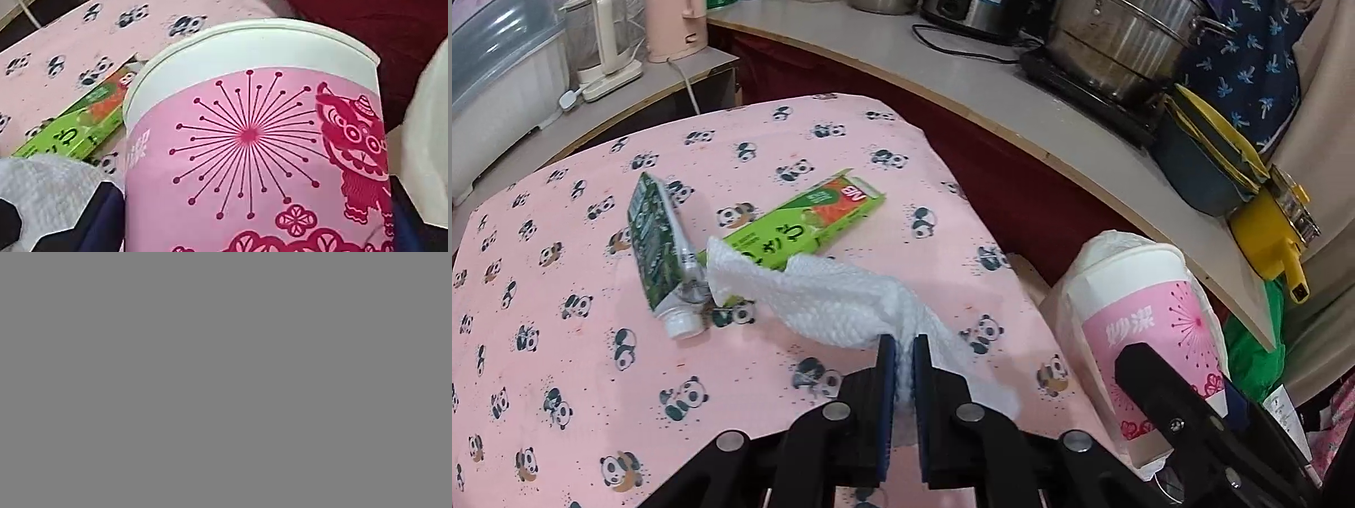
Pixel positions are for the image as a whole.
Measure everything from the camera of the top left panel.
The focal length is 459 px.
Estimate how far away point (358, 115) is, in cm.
11.2
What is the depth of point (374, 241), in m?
0.094
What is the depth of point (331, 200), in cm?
9.4
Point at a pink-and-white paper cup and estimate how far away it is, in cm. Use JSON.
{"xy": [255, 200], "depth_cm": 9.4}
